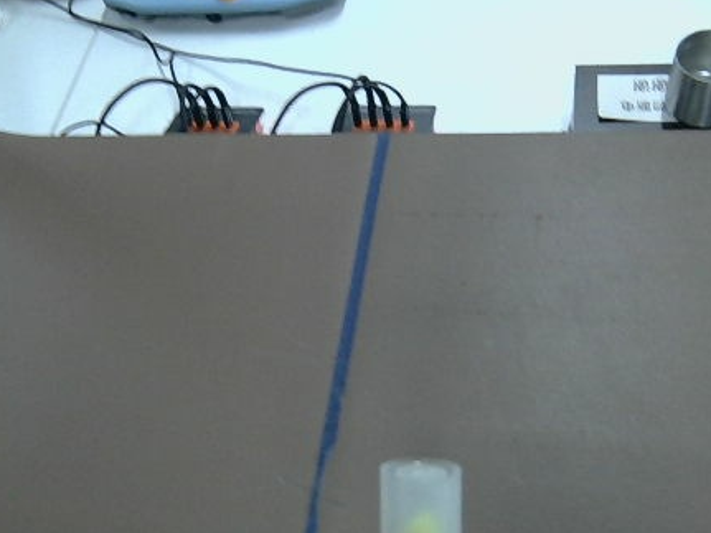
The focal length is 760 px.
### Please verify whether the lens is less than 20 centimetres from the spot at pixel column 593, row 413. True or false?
False.

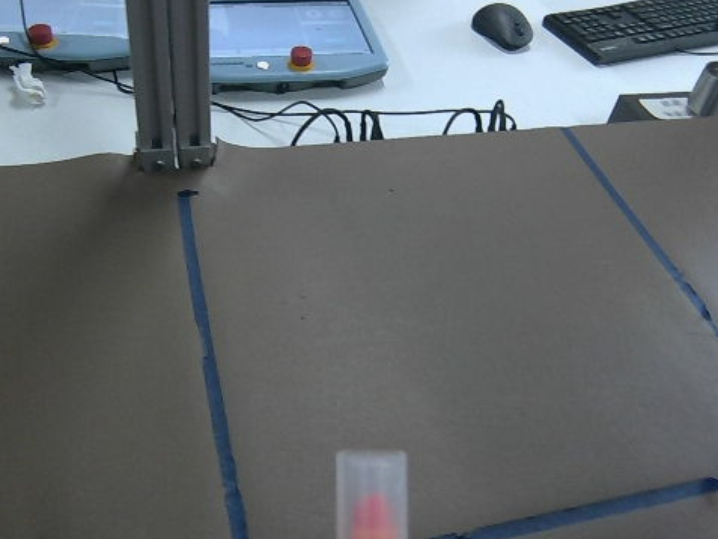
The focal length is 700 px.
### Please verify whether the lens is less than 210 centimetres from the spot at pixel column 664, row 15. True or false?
True.

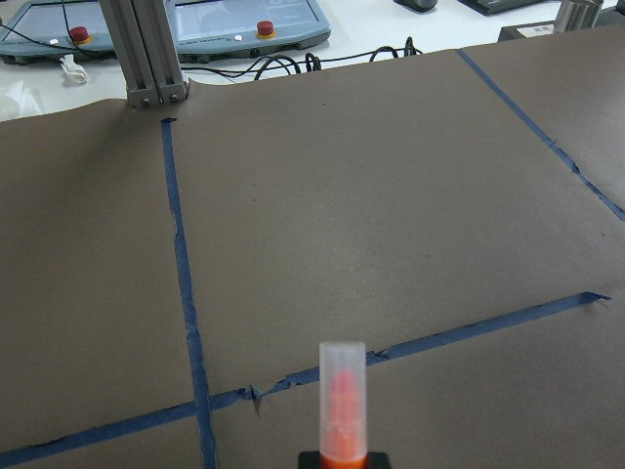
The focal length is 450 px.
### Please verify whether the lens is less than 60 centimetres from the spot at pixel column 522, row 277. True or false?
True.

